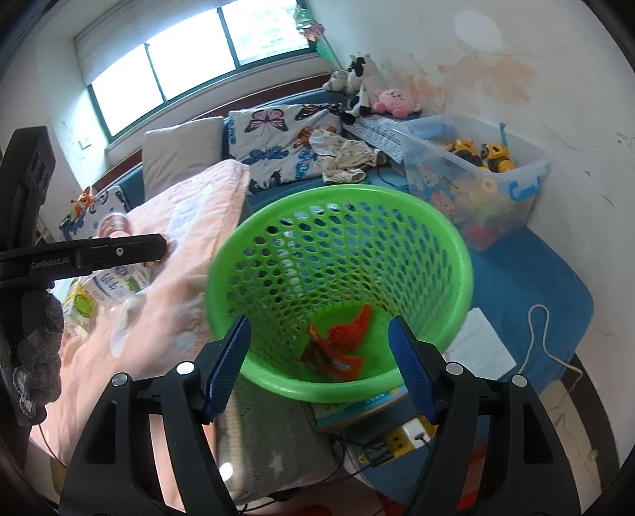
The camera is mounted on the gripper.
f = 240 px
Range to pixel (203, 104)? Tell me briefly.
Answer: Around 58.9 in.
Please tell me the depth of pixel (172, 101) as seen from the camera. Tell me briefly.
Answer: 58.9 in.
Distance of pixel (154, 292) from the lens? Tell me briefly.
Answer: The depth is 10.7 in.
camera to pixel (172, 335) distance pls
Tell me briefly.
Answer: 8.5 in or so.
